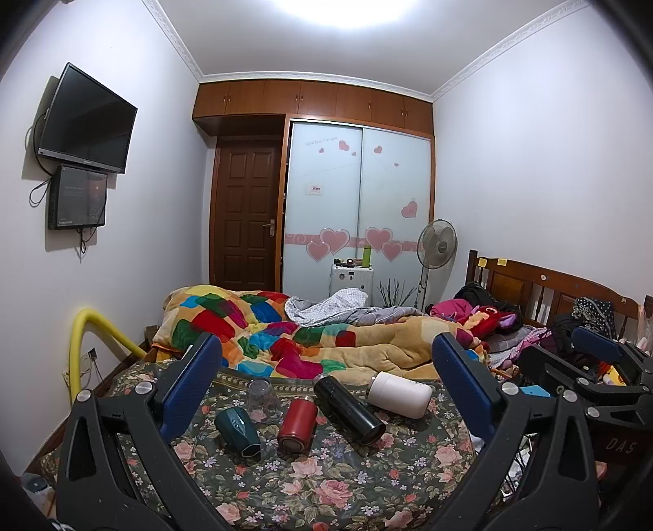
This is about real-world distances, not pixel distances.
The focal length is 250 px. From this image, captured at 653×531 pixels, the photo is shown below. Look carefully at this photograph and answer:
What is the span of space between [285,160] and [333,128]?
1.959 feet

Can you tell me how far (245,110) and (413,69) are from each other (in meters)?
1.71

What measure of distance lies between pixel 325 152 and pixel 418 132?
41.26 inches

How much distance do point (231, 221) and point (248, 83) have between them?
165.7 cm

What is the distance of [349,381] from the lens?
2.462ft

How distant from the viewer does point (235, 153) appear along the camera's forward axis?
2770 millimetres

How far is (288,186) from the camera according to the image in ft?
7.61

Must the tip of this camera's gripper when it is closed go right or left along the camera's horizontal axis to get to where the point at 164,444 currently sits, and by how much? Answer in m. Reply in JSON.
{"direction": "left", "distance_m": 0.045}

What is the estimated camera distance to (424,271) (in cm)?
218.1

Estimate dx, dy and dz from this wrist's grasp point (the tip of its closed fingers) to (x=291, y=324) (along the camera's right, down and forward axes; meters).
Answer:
(-0.161, 0.242, 0.976)

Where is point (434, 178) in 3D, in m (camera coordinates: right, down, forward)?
(1.155, -0.911, 2.415)

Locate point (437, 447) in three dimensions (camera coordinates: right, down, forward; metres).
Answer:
(0.227, 0.379, 0.378)

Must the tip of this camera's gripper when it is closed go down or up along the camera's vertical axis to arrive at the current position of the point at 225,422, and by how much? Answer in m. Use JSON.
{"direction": "down", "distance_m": 0.264}

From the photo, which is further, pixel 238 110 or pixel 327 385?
pixel 238 110

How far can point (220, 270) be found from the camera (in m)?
2.98

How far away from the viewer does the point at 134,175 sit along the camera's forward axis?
1295mm

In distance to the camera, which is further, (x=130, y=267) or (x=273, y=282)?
(x=273, y=282)

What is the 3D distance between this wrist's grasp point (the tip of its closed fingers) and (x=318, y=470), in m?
0.40

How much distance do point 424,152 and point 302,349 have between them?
2.38m

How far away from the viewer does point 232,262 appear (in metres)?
2.98

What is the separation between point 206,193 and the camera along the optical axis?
2793 millimetres

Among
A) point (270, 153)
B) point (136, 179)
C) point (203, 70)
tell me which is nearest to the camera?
point (136, 179)

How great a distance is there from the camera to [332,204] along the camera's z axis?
2388 millimetres

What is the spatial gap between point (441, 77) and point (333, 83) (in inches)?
44.19

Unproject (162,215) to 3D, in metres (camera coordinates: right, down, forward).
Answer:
(-1.439, -0.417, 1.827)

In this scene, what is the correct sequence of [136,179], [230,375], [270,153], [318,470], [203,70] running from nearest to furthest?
[318,470]
[230,375]
[136,179]
[203,70]
[270,153]

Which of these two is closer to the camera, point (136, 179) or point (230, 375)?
point (230, 375)
